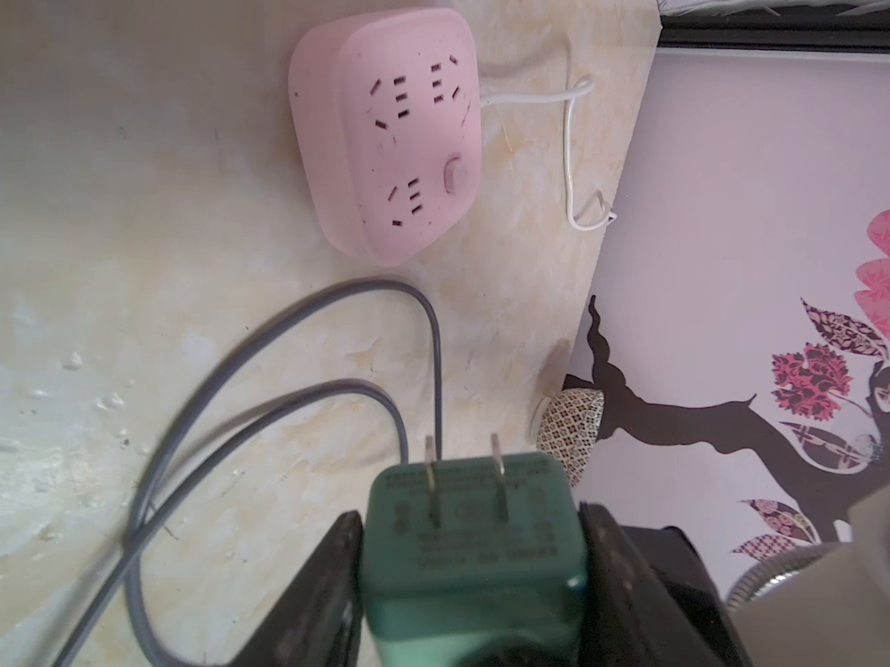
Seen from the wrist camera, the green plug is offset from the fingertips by 0.2 cm to the right.
